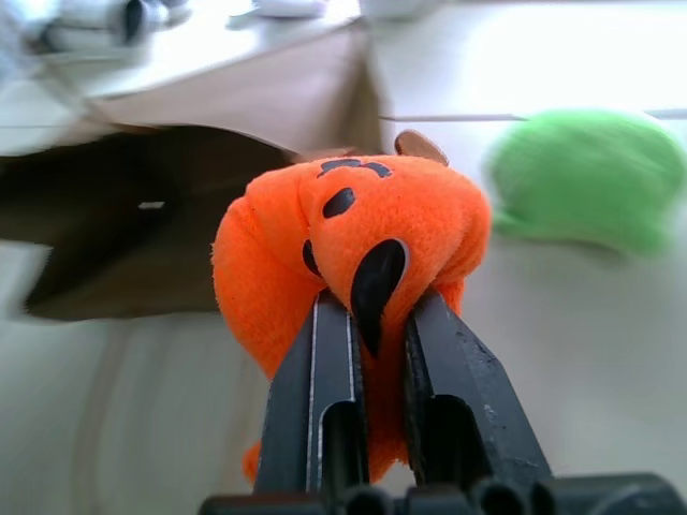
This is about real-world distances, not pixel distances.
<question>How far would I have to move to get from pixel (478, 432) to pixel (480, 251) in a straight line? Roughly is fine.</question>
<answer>Somewhere around 41 mm.</answer>
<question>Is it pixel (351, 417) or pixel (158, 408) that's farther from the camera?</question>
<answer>Probably pixel (158, 408).</answer>
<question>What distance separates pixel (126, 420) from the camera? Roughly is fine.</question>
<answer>Roughly 215 mm.</answer>
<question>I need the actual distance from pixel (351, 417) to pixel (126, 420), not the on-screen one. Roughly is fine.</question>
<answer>About 199 mm apart.</answer>
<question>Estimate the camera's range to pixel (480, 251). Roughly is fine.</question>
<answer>The camera is 88 mm from pixel (480, 251).</answer>
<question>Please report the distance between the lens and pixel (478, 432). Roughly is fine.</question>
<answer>The depth is 58 mm.</answer>
